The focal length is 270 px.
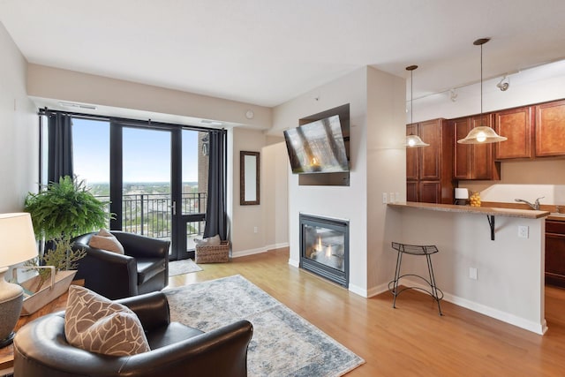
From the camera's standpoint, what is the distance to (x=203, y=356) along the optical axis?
3.86 feet

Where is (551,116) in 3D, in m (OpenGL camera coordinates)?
(3.79, 1.01, -3.78)

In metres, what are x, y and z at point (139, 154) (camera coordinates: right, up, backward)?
(-2.33, 0.55, -4.38)

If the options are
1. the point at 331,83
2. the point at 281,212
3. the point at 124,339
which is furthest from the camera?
the point at 281,212

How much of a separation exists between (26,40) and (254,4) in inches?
93.6

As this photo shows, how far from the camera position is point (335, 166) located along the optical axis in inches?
143

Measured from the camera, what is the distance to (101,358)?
103 cm

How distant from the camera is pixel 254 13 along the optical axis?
2.23 m

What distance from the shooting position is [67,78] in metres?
3.34

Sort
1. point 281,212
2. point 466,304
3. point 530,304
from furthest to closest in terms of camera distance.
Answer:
point 281,212 > point 466,304 > point 530,304

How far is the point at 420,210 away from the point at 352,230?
901mm

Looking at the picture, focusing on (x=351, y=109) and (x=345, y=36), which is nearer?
(x=345, y=36)

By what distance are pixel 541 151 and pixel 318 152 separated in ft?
10.6

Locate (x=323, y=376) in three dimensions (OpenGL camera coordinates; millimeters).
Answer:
(291, -1332, -1899)

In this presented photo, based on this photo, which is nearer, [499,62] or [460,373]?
[460,373]

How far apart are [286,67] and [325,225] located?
217cm

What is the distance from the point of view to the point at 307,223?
4.19 m

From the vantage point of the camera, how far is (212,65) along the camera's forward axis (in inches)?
128

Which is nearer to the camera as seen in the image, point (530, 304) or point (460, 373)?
point (460, 373)

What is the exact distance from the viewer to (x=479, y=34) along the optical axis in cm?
254

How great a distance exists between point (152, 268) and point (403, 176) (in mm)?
3345

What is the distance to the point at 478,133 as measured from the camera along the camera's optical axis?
292 cm

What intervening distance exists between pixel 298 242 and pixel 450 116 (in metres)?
3.61
